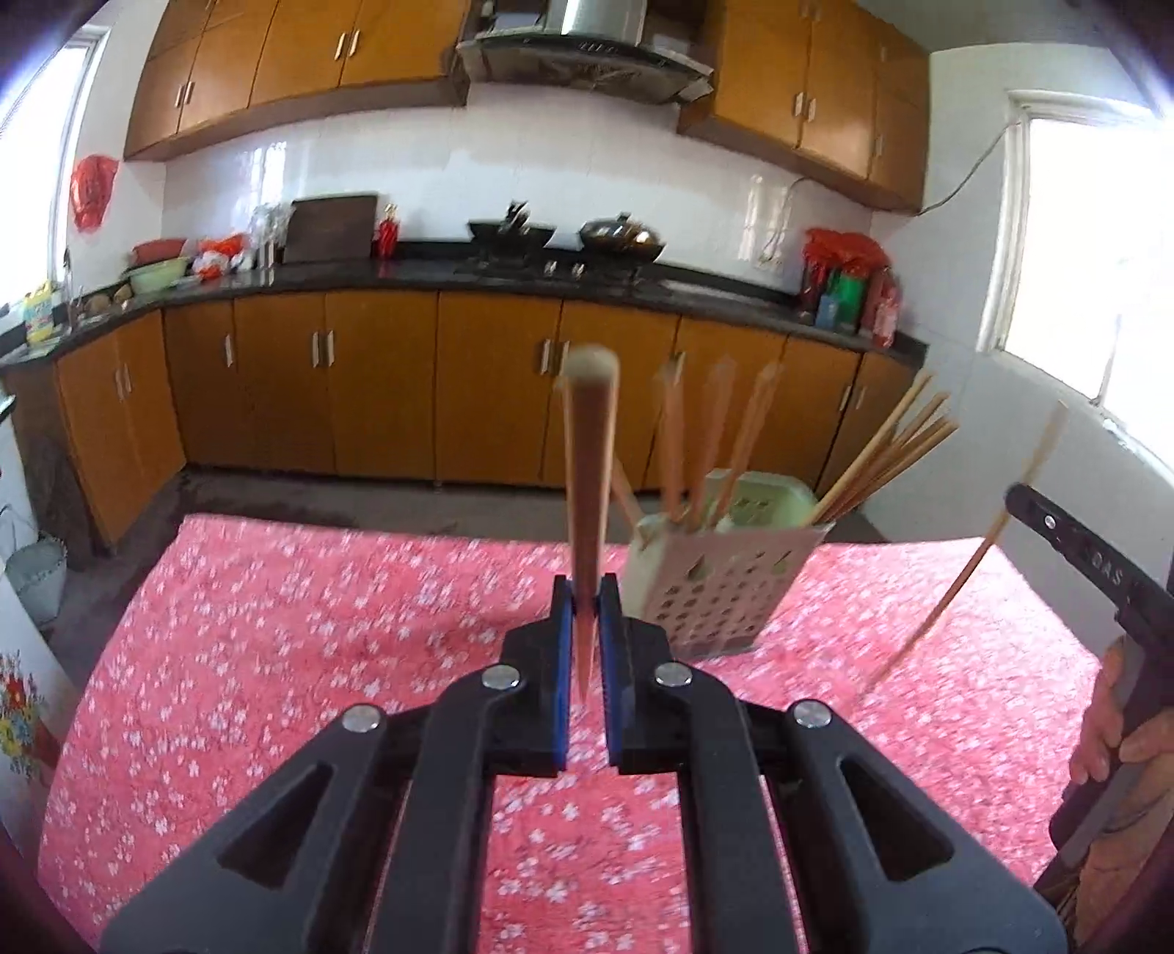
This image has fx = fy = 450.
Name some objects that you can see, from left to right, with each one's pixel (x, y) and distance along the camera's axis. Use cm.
wooden cabinet: [282, 357]; 118.0 cm
wooden cabinet: [381, 346]; 122.6 cm
wooden cabinet: [494, 353]; 129.5 cm
wooden cabinet: [643, 342]; 133.3 cm
wooden cabinet: [701, 344]; 135.7 cm
white plastic basket: [715, 592]; 28.8 cm
wooden cabinet: [812, 393]; 149.2 cm
wooden cabinet: [881, 381]; 148.6 cm

